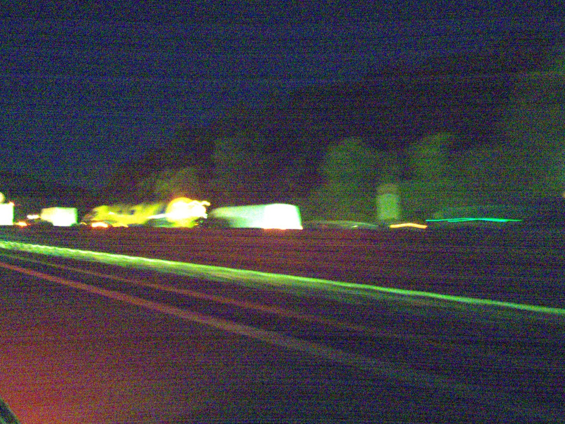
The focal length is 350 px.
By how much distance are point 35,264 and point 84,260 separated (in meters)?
2.10

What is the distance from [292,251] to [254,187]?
65.9 m

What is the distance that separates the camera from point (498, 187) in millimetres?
26904

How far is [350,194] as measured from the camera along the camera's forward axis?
3336 centimetres

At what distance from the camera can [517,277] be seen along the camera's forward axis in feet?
13.3

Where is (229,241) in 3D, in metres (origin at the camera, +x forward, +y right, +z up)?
(6.68, -1.03, -0.54)

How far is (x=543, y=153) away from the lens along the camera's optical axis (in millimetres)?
23429

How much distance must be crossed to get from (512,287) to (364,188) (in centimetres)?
2930

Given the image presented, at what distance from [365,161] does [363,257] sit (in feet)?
92.1

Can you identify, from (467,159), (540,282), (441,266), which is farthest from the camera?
(467,159)

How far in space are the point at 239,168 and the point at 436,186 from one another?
4711 centimetres

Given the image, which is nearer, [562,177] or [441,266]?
[441,266]

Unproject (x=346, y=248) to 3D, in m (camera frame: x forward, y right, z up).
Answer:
(5.34, 0.96, -0.52)

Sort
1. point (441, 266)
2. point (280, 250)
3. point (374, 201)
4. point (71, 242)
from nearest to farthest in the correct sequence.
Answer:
point (441, 266) < point (280, 250) < point (71, 242) < point (374, 201)

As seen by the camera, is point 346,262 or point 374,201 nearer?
point 346,262

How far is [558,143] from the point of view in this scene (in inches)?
900

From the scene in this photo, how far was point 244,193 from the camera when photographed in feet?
245

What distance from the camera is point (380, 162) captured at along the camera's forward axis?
1368 inches

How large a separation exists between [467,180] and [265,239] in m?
26.4

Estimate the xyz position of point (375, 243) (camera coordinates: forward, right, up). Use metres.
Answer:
(4.97, 1.27, -0.43)

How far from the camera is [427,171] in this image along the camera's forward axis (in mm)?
28577

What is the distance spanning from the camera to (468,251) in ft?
14.3

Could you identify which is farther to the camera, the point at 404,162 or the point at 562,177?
the point at 404,162
